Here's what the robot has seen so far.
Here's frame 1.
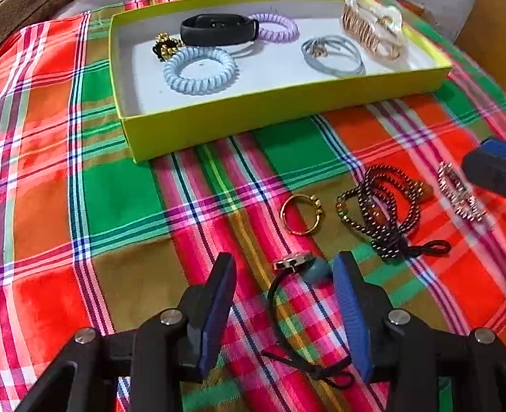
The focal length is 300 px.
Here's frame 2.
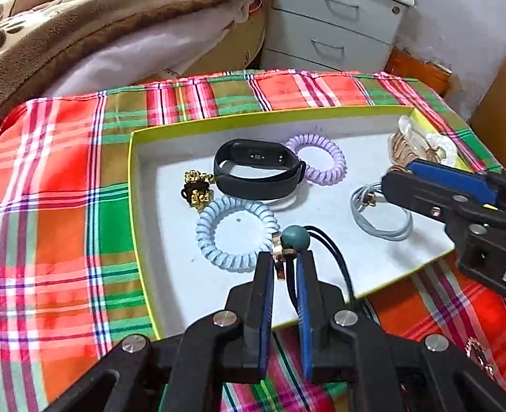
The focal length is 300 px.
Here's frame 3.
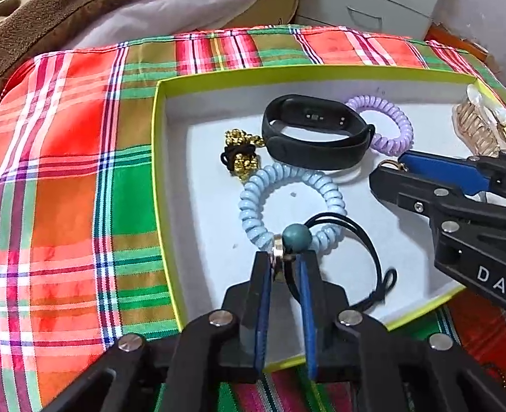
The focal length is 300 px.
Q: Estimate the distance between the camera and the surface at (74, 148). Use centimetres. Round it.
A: Roughly 16 cm.
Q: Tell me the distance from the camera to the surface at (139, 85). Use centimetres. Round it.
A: Roughly 19 cm.
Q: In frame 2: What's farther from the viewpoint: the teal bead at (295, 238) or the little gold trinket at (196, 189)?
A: The little gold trinket.
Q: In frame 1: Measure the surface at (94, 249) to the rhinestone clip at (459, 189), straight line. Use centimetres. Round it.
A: Roughly 23 cm.
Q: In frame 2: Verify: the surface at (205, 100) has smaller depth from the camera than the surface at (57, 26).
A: Yes.
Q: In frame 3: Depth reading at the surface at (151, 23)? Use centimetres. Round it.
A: Roughly 35 cm.
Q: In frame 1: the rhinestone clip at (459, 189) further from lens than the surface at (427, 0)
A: No.
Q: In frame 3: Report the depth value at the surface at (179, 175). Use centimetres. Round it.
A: Roughly 16 cm.
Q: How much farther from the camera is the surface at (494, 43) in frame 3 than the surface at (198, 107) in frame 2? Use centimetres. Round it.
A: 55 cm.
